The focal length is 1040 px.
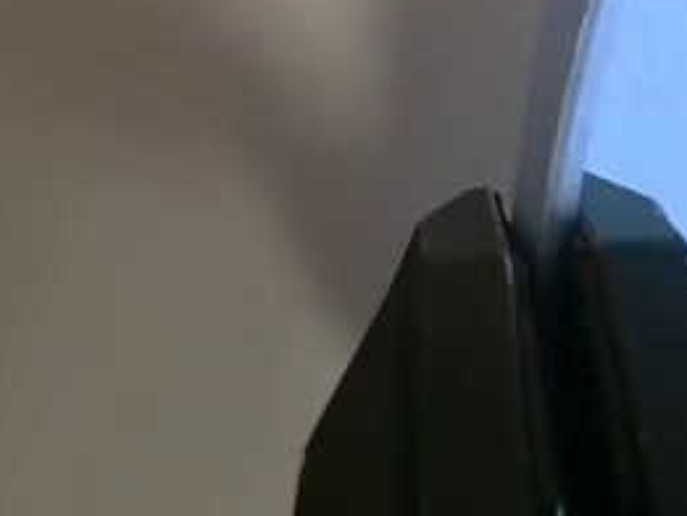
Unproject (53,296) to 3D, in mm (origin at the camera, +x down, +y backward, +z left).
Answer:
(4, -115, 31)

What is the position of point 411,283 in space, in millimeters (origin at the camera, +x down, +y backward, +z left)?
(2, -75, -5)

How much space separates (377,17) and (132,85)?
4.0 cm

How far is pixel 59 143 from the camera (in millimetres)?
117

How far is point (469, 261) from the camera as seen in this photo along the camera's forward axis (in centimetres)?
7.6

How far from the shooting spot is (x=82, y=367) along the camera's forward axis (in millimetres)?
117

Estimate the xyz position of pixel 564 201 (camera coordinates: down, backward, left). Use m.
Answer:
(-0.004, -0.079, -0.017)

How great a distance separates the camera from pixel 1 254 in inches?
4.42

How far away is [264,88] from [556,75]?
0.063 m

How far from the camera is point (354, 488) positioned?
0.067 m

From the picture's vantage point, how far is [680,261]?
0.075 m

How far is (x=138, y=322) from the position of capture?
4.79 inches

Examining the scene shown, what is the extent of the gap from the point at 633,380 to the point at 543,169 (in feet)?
0.063

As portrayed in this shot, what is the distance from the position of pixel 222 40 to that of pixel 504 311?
7.0cm

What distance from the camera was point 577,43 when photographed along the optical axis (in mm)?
76

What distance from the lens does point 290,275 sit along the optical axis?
5.39 inches
